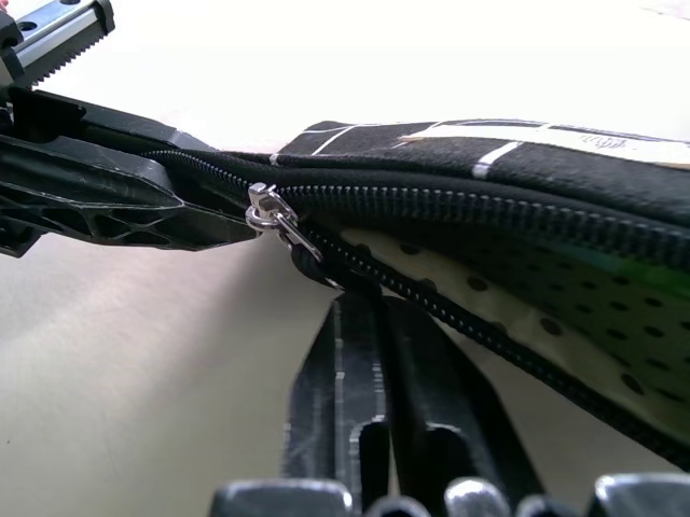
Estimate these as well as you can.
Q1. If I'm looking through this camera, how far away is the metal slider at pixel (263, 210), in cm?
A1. ~8.9 centimetres

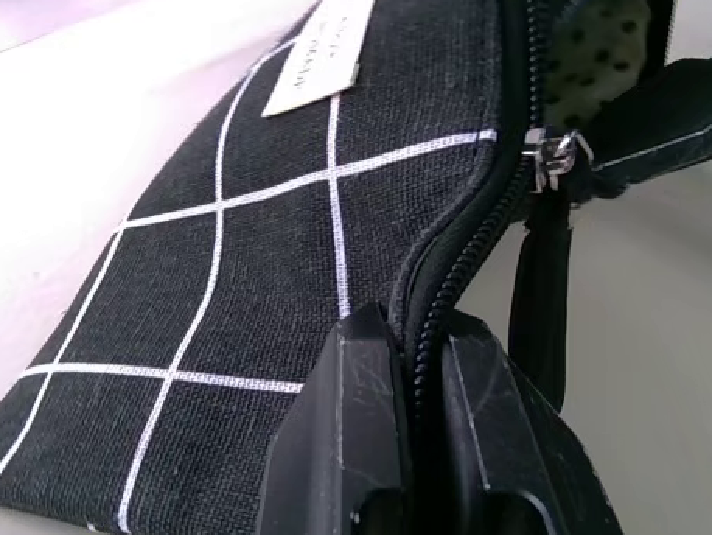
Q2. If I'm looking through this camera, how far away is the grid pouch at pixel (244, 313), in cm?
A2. ~12.1 centimetres

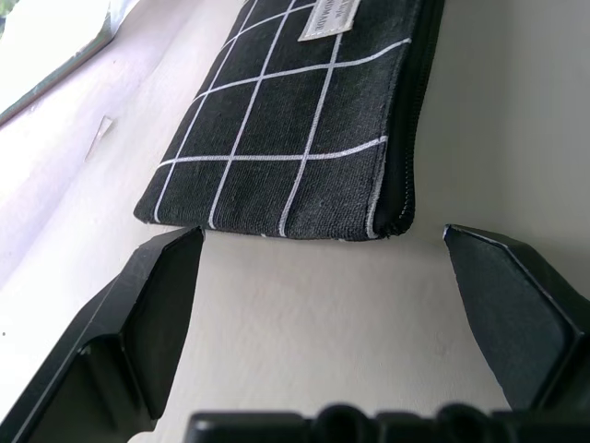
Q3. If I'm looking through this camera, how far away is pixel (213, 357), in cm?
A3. ~13.1 centimetres

